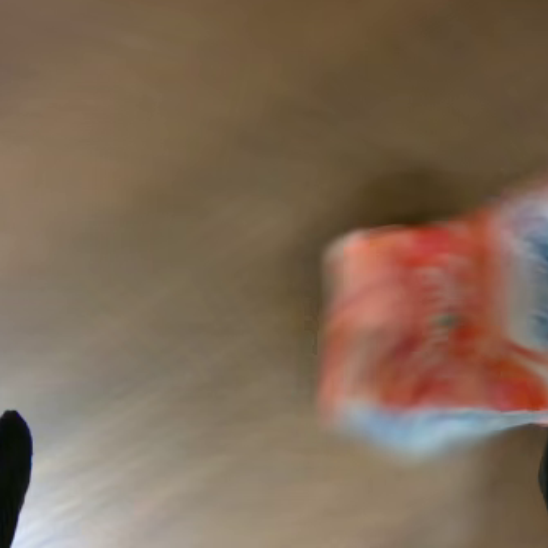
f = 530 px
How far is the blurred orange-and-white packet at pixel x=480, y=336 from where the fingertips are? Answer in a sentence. The straight-line distance between the gripper tips and the blurred orange-and-white packet at pixel x=480, y=336 is 80 mm.
